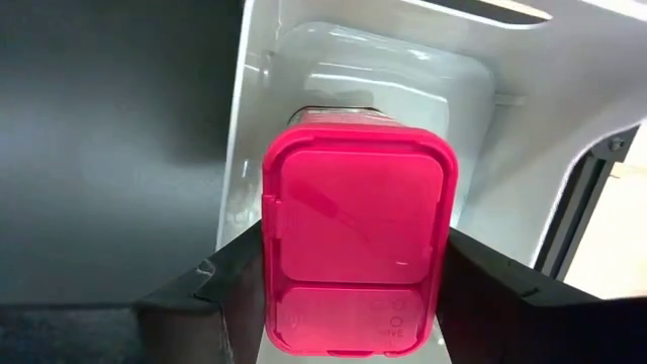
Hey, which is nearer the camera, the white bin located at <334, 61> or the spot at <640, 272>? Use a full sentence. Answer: Looking at the white bin located at <334, 61> and the spot at <640, 272>, what sits nearer the lens is the white bin located at <334, 61>.
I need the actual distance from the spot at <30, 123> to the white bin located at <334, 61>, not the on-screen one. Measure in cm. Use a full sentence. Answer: The vector from the spot at <30, 123> to the white bin located at <334, 61> has a length of 14.9 cm.
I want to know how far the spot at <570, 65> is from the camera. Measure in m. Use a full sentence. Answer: The range from the camera to the spot at <570, 65> is 0.125 m.
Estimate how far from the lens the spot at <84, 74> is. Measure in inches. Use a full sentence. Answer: Measured from the camera, the spot at <84, 74> is 6.0 in away.
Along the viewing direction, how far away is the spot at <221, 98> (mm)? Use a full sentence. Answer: Looking through the camera, the spot at <221, 98> is about 166 mm away.
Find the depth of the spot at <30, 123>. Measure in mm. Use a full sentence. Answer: From where the picture was taken, the spot at <30, 123> is about 155 mm away.
